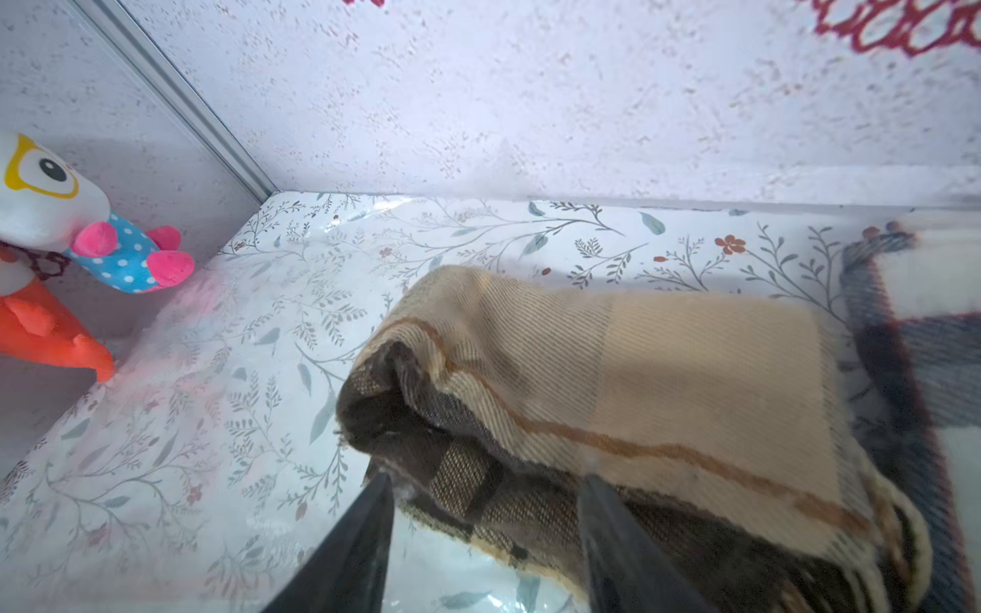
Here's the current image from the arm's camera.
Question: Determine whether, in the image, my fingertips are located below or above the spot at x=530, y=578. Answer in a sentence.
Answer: The fingertips appear above the spot at x=530, y=578 in the image.

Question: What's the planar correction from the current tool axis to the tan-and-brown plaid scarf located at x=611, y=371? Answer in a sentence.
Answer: The alignment correction needed for the tan-and-brown plaid scarf located at x=611, y=371 in the end effector's frame is 6.5 centimeters right and 2.4 centimeters down.

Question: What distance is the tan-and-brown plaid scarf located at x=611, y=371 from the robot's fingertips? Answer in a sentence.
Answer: The Euclidean distance from the gripper fingertips to the tan-and-brown plaid scarf located at x=611, y=371 is 11.0 centimeters.

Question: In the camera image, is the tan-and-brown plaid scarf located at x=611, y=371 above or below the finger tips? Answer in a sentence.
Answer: In the camera image, the tan-and-brown plaid scarf located at x=611, y=371 is above the finger tips.

